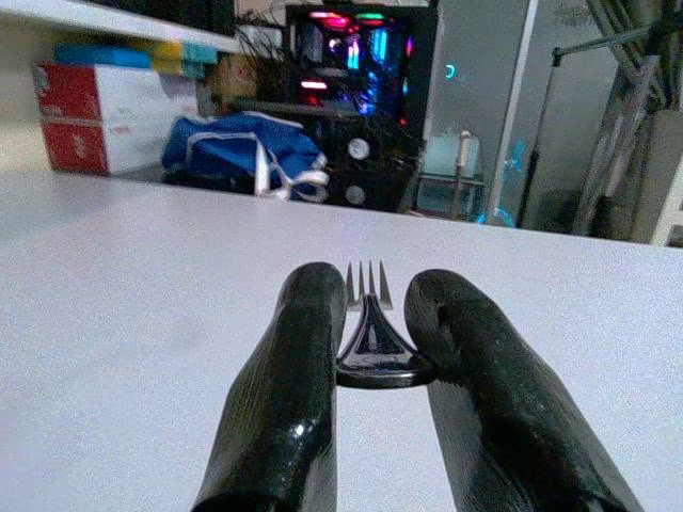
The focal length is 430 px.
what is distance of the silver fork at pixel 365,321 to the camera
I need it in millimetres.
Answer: 106 millimetres
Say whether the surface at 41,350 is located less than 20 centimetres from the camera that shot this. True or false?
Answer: false
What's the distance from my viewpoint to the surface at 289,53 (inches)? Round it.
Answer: 48 inches
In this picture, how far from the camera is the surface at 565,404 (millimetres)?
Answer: 62 millimetres
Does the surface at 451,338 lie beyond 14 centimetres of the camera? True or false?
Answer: false
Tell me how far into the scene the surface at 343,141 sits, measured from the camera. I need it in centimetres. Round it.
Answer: 100 centimetres
